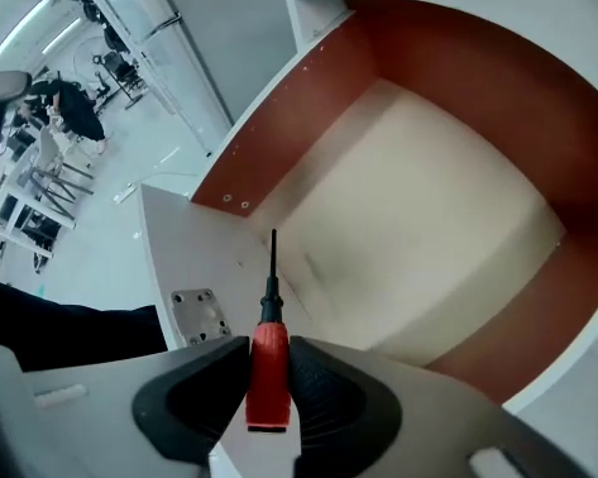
For pixel (272, 329) versus pixel (353, 190), the deeper object is pixel (353, 190).
Between pixel (157, 242) and pixel (229, 90), the one that comes first in depth is pixel (157, 242).
The z-distance from the camera to pixel (152, 99) is 2.13 metres.
Pixel (259, 237) sits 0.27 metres from the camera.
